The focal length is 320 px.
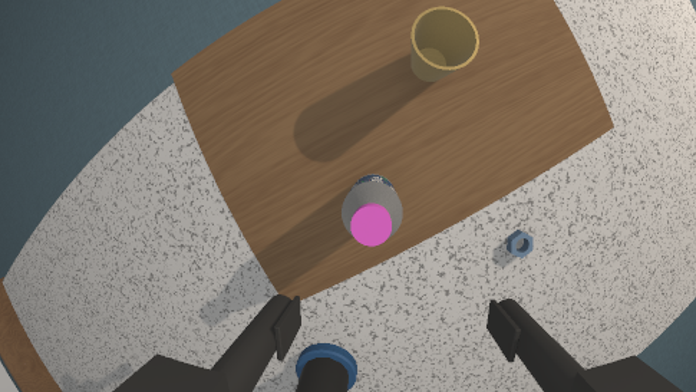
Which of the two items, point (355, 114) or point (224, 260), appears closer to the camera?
point (355, 114)

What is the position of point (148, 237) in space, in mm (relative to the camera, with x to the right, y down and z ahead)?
(-315, 68, 433)

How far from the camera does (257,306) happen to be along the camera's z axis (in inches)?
16.88

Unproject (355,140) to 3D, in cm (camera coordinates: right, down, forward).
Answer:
(0.8, -6.8, 38.4)

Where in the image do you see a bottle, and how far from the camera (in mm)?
(372, 217), 228 mm

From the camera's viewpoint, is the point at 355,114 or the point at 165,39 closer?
the point at 355,114

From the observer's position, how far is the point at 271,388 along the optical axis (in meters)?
0.450

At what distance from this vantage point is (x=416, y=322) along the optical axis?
1.349ft

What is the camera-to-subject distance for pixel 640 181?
0.352 m

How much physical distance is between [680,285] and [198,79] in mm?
938

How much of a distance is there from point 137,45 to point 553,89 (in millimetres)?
1448

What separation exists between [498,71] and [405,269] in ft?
0.942

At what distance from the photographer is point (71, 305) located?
48.2 cm

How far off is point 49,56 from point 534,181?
217.9cm

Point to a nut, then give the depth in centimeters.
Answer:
(524, 247), 37.6 centimeters

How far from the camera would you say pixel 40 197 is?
3.926ft

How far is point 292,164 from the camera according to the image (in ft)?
1.297

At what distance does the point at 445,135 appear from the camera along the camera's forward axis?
14.71 inches

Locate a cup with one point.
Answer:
(442, 43)

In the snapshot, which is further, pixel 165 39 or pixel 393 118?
pixel 165 39
